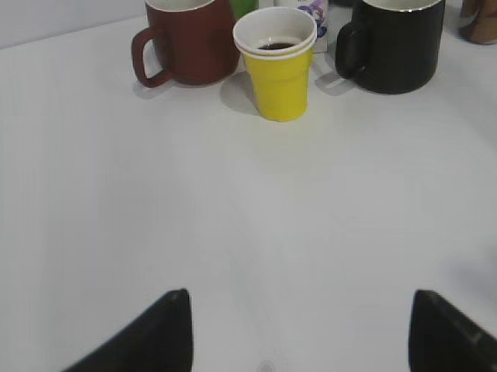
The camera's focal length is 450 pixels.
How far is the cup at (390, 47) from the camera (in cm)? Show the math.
Real span ~ 9.6 cm
Edges: (336, 47), (438, 47)
Span in the image = 438 - 336 = 102 px
Distance from the camera = focal length * real span / span in the image = 450 * 9.6 / 102 = 42.4 cm
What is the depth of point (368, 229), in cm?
34.0
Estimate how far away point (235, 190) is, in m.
0.374
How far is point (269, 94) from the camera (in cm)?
40.1
